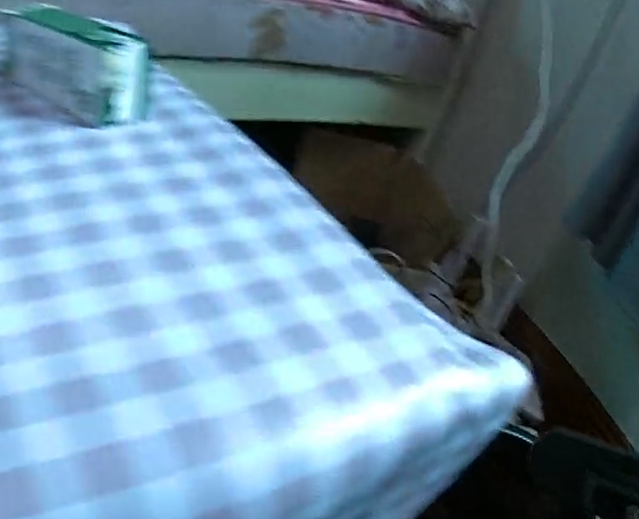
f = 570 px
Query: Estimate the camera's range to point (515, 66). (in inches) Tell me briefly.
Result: Approximately 38.8 inches.
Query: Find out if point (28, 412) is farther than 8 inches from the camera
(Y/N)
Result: N
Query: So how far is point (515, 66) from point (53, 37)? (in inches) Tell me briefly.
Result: approx 35.0 inches
